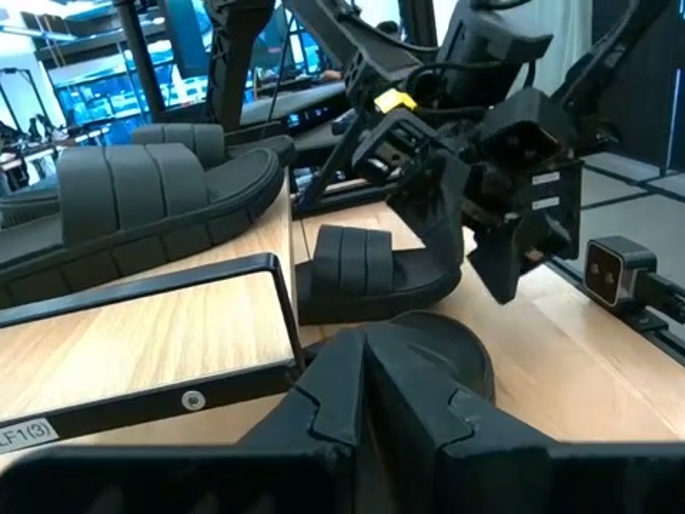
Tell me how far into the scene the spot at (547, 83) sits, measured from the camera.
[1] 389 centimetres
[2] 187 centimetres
[1] 389 centimetres
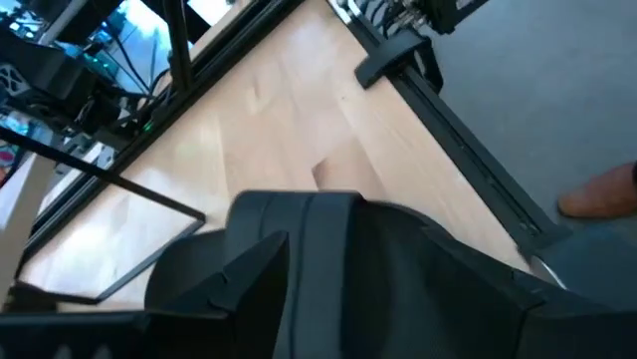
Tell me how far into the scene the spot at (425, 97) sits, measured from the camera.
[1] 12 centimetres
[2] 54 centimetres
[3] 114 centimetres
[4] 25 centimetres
[4] 25 centimetres
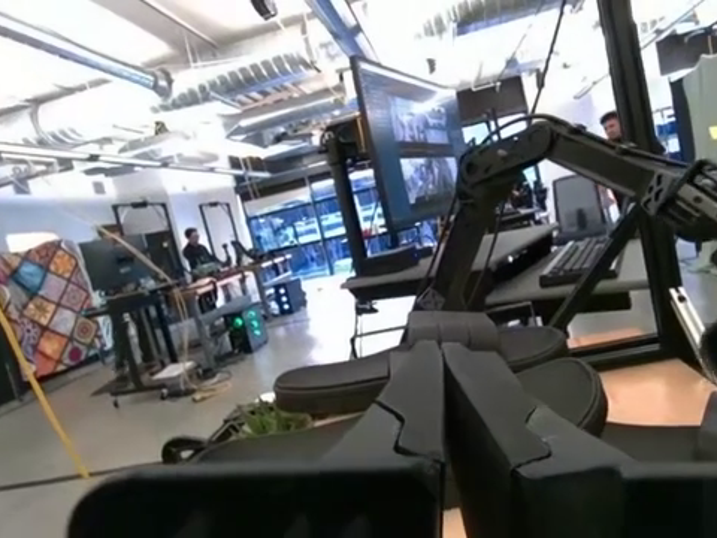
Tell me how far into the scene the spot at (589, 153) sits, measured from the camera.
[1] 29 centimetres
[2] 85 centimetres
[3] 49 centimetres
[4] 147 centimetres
[3] 49 centimetres
